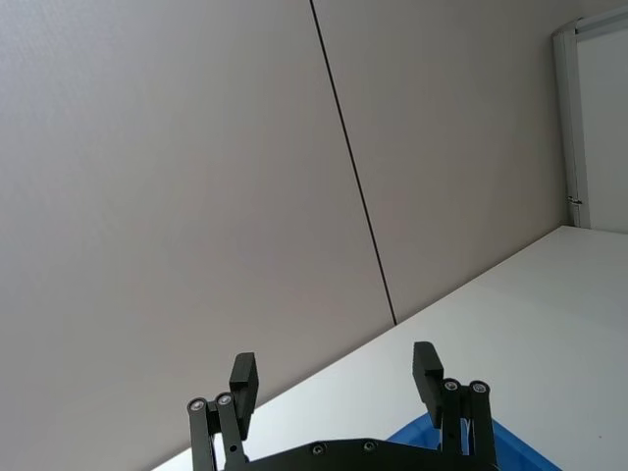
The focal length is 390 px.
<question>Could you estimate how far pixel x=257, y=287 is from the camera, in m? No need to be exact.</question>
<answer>0.50m.</answer>
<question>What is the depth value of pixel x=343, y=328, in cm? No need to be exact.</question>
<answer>57cm.</answer>
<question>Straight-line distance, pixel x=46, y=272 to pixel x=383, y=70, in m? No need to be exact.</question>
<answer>0.48m.</answer>
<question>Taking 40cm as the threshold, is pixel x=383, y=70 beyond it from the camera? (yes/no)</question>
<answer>Yes.</answer>
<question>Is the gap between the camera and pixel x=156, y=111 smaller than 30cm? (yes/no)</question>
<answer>No.</answer>
